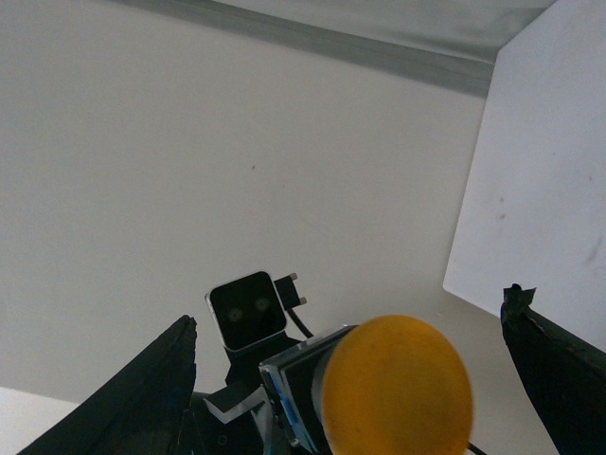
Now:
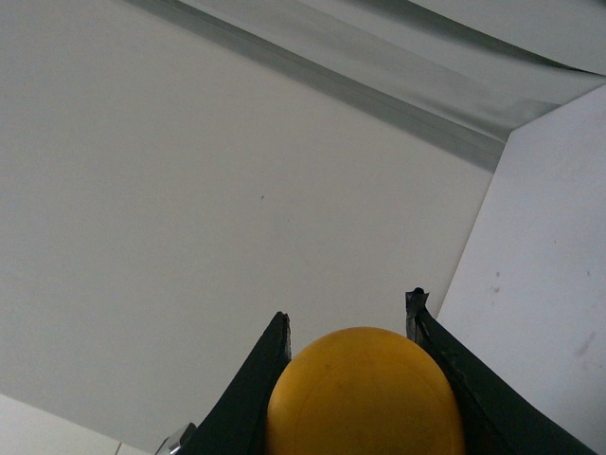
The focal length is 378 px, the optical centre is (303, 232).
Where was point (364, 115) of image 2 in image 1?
[341, 63]
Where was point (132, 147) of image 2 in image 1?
[116, 141]
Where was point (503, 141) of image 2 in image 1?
[491, 62]
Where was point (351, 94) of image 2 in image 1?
[324, 43]
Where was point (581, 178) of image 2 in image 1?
[574, 81]
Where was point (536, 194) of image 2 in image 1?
[530, 110]
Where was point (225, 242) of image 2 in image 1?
[226, 218]
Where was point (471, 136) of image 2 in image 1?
[456, 64]
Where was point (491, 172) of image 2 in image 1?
[483, 97]
